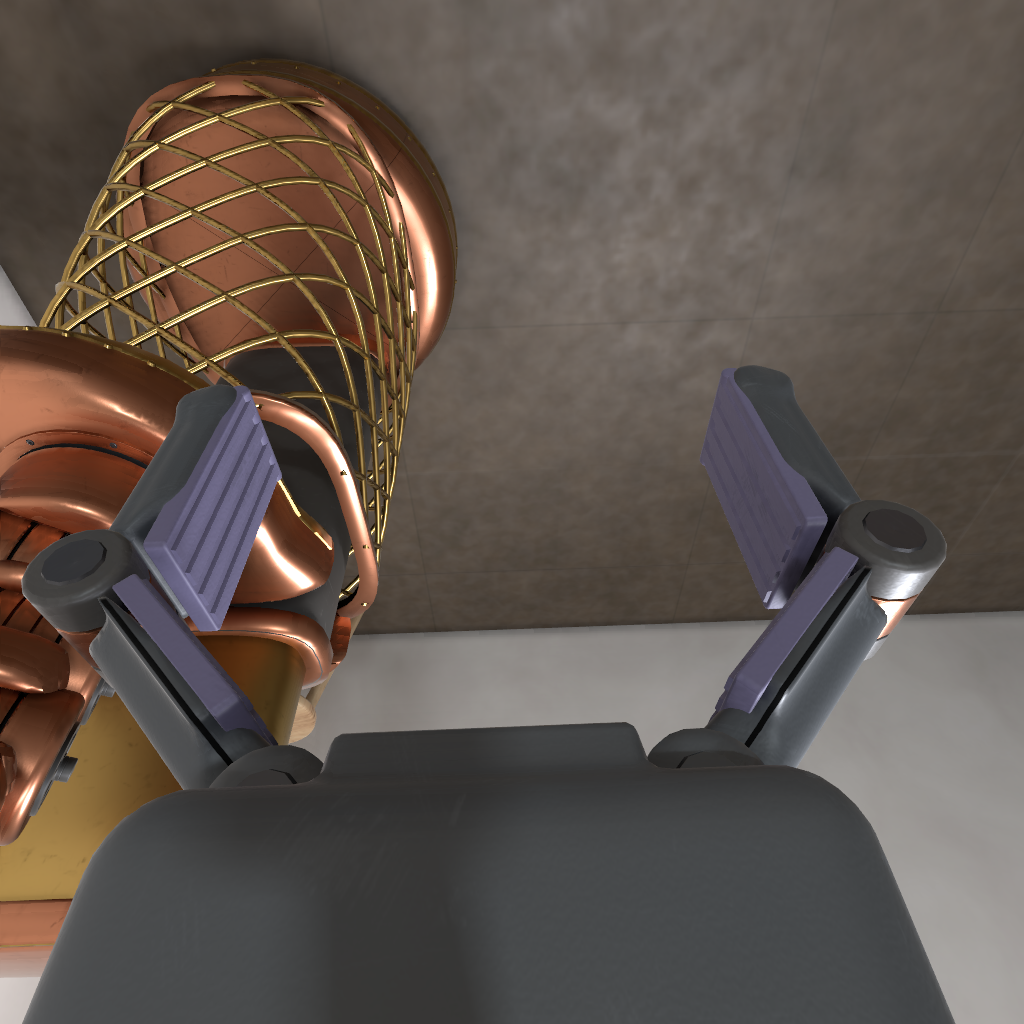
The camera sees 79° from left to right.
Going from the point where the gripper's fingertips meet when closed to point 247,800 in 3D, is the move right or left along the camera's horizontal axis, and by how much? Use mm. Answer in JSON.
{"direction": "left", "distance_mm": 19}

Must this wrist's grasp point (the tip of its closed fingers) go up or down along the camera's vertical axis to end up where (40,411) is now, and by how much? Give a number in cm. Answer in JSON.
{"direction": "up", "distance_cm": 5.9}

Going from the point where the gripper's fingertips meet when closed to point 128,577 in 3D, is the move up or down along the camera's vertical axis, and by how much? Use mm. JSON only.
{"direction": "down", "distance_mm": 29}

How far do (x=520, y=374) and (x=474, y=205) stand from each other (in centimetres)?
37.3

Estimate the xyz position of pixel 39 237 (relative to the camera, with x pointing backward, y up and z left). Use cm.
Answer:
(-117.1, 52.2, 89.9)

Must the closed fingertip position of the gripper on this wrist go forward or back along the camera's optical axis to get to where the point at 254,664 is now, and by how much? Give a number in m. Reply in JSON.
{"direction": "forward", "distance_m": 0.500}

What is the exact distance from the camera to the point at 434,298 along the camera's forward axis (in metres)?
1.076

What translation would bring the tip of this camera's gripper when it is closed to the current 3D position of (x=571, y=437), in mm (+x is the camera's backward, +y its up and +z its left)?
(-1398, 166, -153)

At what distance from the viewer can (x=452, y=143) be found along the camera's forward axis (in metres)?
1.082

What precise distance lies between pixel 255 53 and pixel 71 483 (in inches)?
34.73

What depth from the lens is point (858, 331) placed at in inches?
53.33

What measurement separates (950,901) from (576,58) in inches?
78.25

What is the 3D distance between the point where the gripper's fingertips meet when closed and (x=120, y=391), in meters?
0.483

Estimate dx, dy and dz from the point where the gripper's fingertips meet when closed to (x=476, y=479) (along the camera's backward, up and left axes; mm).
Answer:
(-1485, 66, 88)

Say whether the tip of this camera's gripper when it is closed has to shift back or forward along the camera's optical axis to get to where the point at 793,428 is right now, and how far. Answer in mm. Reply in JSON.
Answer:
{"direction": "back", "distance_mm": 25}

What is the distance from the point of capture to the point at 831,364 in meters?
1.410

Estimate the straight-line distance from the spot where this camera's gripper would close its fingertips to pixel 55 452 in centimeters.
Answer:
50.8

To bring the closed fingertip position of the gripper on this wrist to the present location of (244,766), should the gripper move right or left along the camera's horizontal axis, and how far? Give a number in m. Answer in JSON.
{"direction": "left", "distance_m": 0.025}

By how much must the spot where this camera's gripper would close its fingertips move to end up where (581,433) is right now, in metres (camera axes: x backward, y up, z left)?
(-1.391, 0.175, -0.177)

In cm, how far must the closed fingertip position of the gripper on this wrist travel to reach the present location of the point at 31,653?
41.2
